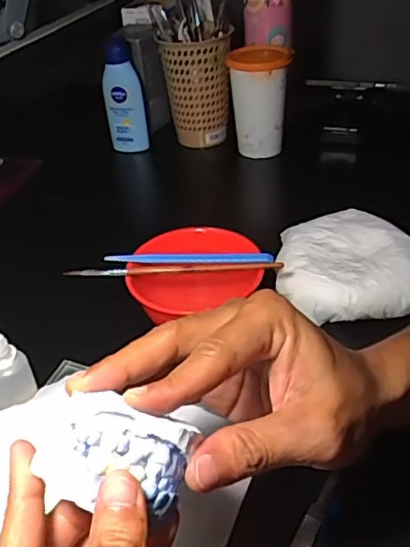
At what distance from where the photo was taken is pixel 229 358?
25.7cm

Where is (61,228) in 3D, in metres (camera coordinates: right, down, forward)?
(-0.174, -0.055, 0.672)

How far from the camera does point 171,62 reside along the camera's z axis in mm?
669

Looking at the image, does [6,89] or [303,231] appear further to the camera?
[6,89]

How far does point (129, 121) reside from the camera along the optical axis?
28.55 inches

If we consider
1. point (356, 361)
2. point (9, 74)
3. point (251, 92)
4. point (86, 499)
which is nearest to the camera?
point (86, 499)

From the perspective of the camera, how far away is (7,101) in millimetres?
746

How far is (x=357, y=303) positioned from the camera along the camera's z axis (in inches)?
17.63

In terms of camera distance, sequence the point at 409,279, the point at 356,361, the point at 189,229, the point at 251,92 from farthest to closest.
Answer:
the point at 251,92 > the point at 189,229 > the point at 409,279 > the point at 356,361

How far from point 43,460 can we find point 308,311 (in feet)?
0.897

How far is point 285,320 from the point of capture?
0.278 meters

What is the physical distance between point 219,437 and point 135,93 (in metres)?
0.547

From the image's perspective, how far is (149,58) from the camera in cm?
72.1

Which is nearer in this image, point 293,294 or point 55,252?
point 293,294

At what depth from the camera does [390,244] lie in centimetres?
47.6

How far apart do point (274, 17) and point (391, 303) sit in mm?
414

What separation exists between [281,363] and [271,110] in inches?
18.00

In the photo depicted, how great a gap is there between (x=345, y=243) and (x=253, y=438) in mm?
274

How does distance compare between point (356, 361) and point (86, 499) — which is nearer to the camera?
point (86, 499)

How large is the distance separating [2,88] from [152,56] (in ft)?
0.681

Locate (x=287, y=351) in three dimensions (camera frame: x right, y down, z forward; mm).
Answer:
(39, 37, 277)

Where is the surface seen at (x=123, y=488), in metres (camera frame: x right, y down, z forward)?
(-0.032, 0.082, 0.223)

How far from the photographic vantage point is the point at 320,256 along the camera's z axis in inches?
19.02
